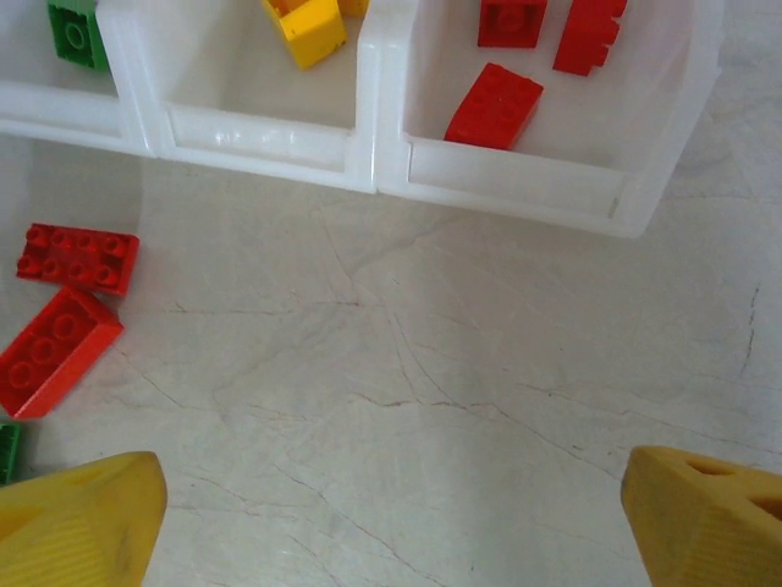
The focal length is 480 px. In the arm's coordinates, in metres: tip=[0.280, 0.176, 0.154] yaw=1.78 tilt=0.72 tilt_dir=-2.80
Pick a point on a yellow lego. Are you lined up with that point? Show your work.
Yellow lego: pixel (307, 25)
Where the gripper would land if it went straight down: (425, 442)
Offset right in the picture ≈ -0.054 m
Offset up in the picture ≈ 0.209 m
Picture right, in the arm's axes = (cos(yaw), sin(yaw)) = (cos(1.78), sin(1.78)) = (-0.208, 0.978)
Picture up, in the arm's axes = (-sin(yaw), cos(yaw)) = (-0.978, -0.208)
Move = offset right × picture right + offset up × picture up = -0.054 × (-0.208, 0.978) + 0.209 × (-0.978, -0.208) = (-0.193, -0.096) m
New position = tip + move = (0.280, 0.176) + (-0.193, -0.096) = (0.087, 0.080) m
Length of the move = √((-0.193)² + (-0.096)²) = 0.216 m
Lined up (within 0.02 m)? 0.216 ≥ 0.02, so no
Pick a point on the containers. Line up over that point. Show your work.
Containers: pixel (365, 148)
Where the gripper would land if it went straight down: (425, 442)
Offset right in the picture ≈ -0.021 m
Offset up in the picture ≈ 0.127 m
Picture right, in the arm's axes = (cos(yaw), sin(yaw)) = (cos(1.78), sin(1.78)) = (-0.208, 0.978)
Picture up, in the arm's axes = (-sin(yaw), cos(yaw)) = (-0.978, -0.208)
Move = offset right × picture right + offset up × picture up = -0.021 × (-0.208, 0.978) + 0.127 × (-0.978, -0.208) = (-0.120, -0.047) m
New position = tip + move = (0.280, 0.176) + (-0.120, -0.047) = (0.160, 0.129) m
Length of the move = √((-0.120)² + (-0.047)²) = 0.129 m
Lined up already (within 0.02 m)? 0.129 ≥ 0.02, so no
